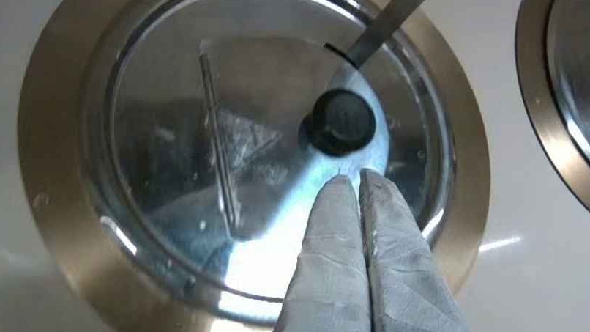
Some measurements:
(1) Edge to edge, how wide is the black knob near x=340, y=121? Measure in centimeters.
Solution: 4.5
